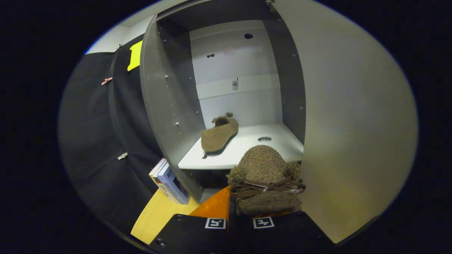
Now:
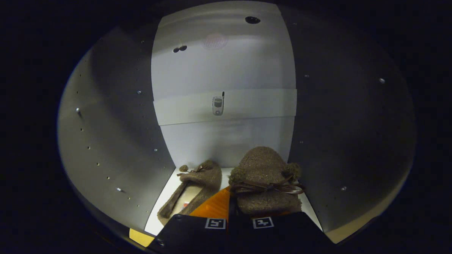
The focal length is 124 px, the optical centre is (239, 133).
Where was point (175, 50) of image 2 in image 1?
[207, 56]
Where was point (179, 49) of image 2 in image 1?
[210, 56]
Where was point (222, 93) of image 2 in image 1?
[237, 78]
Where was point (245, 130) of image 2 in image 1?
[251, 98]
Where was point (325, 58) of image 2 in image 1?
[281, 53]
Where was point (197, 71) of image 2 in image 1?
[222, 68]
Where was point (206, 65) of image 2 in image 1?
[226, 64]
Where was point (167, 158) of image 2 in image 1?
[201, 118]
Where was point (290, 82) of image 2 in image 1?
[273, 69]
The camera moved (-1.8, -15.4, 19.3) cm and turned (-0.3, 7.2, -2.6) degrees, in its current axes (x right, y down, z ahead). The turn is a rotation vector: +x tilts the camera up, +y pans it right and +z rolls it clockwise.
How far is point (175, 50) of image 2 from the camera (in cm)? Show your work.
Match in image 1: (207, 56)
Lens distortion: too large to triangulate
Estimated depth ≈ 19.3 cm
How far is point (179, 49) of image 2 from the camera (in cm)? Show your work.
Match in image 1: (210, 56)
Lens distortion: too large to triangulate
Estimated depth ≈ 19.4 cm
